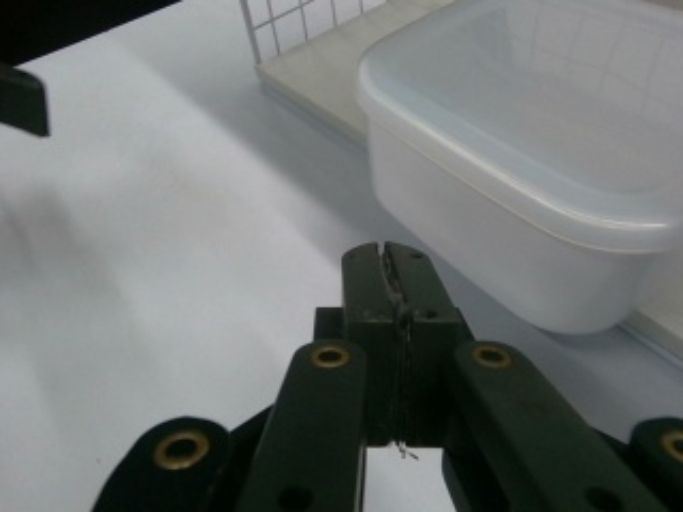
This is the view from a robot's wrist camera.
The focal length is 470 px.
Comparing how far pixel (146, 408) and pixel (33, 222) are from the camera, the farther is pixel (33, 222).
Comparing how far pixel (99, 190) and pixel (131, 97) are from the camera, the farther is pixel (131, 97).
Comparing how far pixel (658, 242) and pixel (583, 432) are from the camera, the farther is pixel (658, 242).
